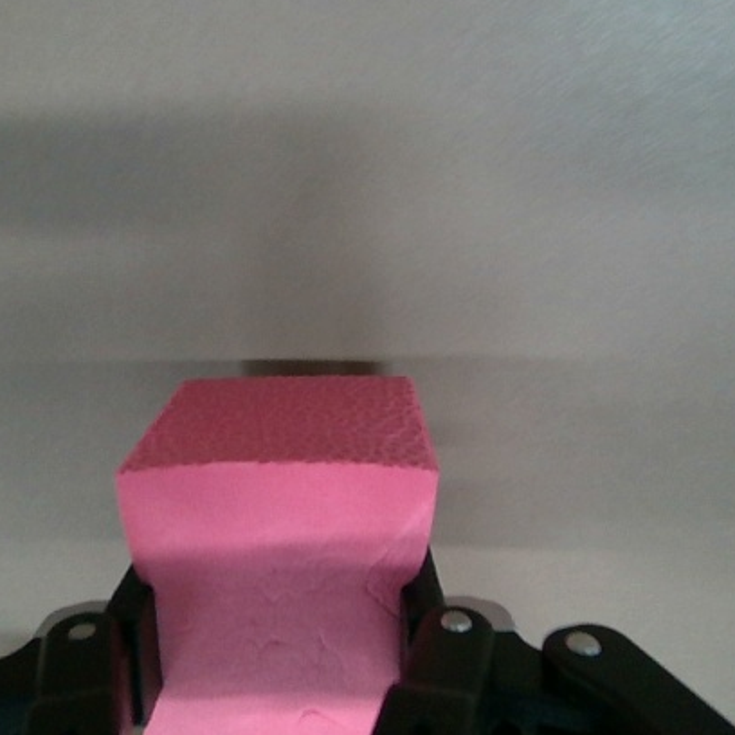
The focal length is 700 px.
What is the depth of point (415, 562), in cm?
13.1
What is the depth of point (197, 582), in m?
0.129
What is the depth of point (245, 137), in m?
0.182
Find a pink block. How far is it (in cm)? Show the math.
Pixel: (278, 494)
Edges: (132, 556), (422, 556)
Apparent span = 422 - 132 = 290 px
True span ~ 5.4 cm
Depth = focal length * true span / apparent span = 700 * 5.4 / 290 = 13.0 cm
